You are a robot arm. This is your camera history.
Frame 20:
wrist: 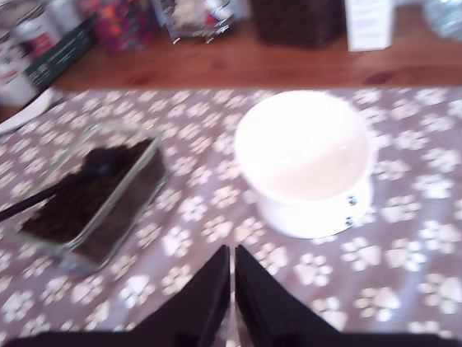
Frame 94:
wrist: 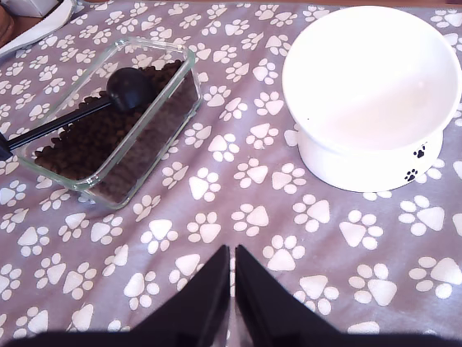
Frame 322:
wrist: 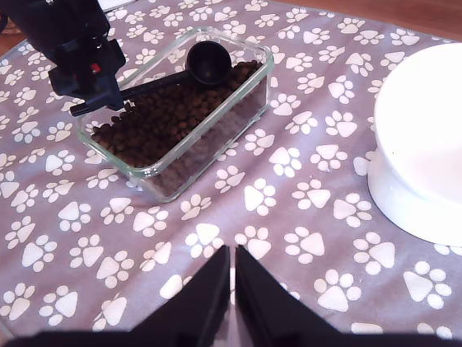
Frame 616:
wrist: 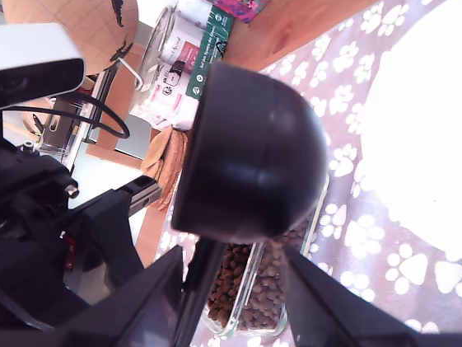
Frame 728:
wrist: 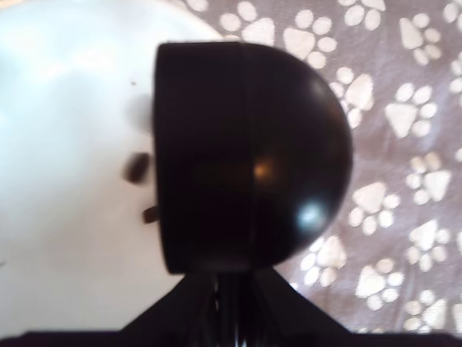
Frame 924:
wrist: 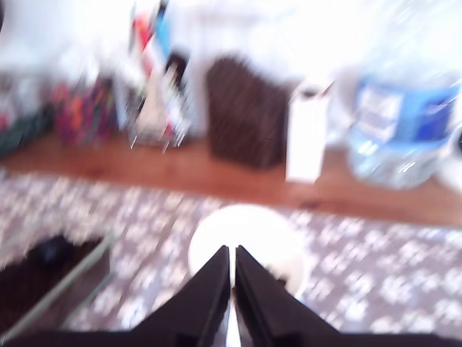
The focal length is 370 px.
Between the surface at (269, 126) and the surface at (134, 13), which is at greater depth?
the surface at (134, 13)
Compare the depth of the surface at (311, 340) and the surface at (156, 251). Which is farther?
the surface at (156, 251)
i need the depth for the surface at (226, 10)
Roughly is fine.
67 centimeters
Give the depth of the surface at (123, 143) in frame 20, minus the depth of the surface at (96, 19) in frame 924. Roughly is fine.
-19 centimeters
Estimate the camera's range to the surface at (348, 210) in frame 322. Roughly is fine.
32 centimeters
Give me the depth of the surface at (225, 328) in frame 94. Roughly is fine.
11 centimeters
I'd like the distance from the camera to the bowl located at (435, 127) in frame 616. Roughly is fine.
28 centimeters
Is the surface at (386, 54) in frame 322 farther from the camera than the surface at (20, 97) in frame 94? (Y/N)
N
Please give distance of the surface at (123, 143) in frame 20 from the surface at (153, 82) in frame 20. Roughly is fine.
17 centimeters
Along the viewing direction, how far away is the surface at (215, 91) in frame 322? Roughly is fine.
38 centimeters
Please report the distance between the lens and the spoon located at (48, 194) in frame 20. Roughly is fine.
42 centimeters
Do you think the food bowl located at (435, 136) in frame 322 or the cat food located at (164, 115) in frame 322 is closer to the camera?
the food bowl
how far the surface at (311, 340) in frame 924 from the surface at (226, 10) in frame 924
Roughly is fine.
69 centimeters
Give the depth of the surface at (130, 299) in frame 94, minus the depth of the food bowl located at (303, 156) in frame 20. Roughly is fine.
-8 centimeters
